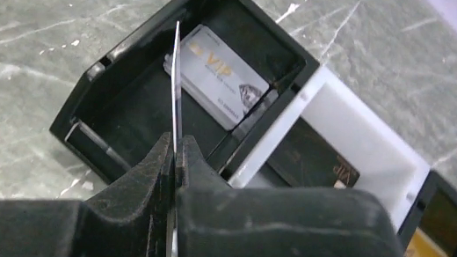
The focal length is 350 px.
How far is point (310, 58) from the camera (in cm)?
27.8
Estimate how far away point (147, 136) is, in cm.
30.7
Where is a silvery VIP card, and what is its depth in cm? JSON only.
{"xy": [216, 74], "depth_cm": 32.2}
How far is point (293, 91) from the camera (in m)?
0.266
